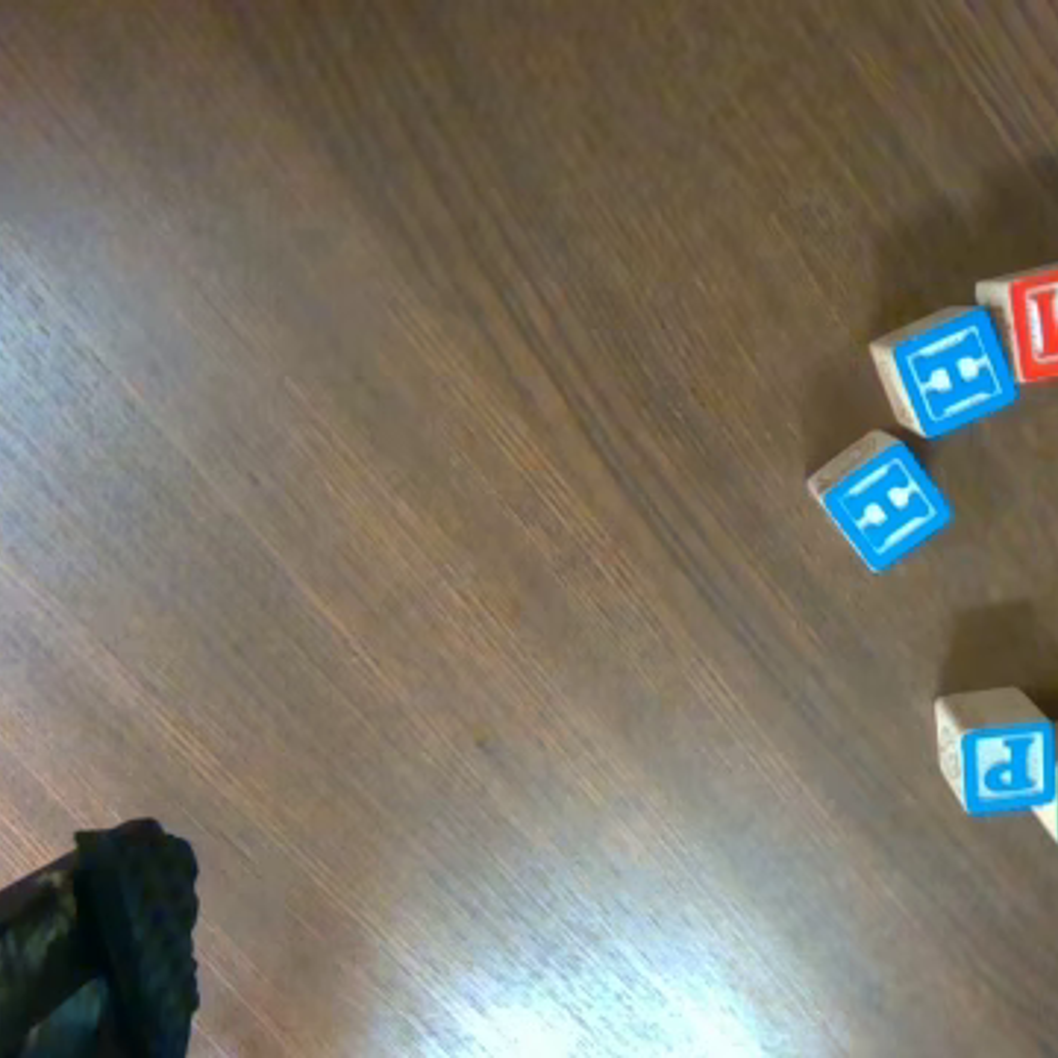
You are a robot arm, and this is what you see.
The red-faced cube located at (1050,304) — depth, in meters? 0.276
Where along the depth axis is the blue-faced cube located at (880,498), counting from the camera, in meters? 0.290
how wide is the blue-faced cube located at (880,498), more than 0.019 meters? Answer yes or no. Yes
